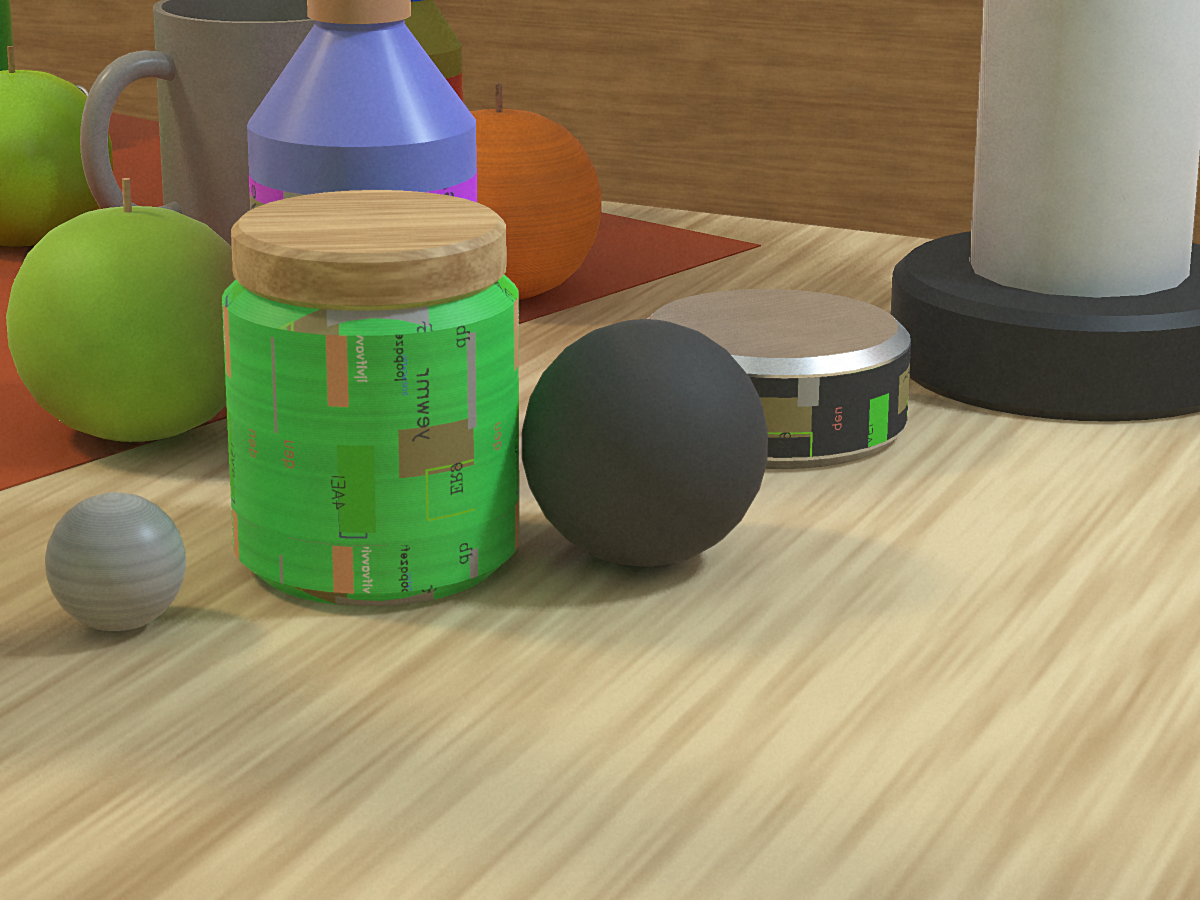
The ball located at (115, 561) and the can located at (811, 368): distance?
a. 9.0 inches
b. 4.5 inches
a.
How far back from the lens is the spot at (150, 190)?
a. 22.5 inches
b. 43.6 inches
b.
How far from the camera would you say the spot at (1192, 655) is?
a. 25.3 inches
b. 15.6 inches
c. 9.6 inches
a.
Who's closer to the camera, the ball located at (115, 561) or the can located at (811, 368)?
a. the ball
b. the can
a.
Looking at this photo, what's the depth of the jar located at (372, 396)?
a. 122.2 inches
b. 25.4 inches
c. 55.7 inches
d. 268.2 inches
b.
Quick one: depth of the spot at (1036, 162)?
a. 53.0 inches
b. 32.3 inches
b.
